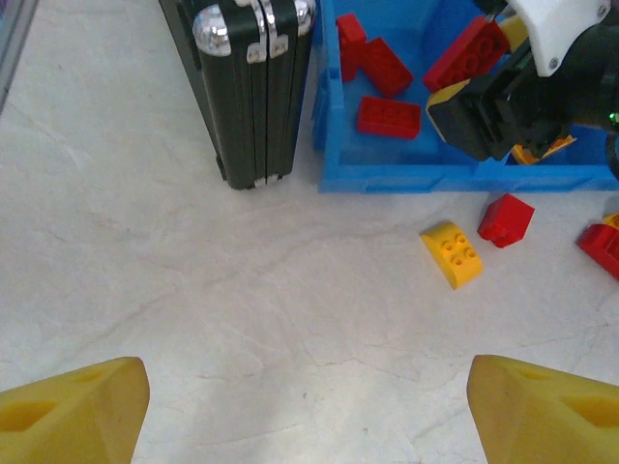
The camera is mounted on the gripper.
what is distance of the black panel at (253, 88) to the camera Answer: About 22.3 centimeters
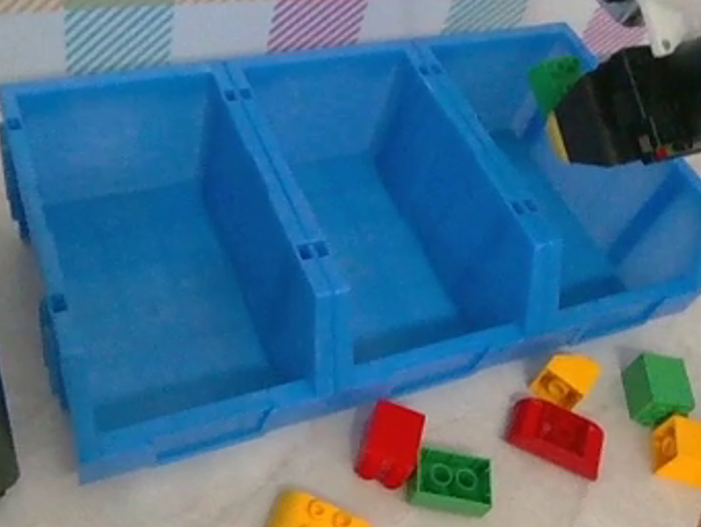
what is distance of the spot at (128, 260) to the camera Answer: About 56.6 centimeters
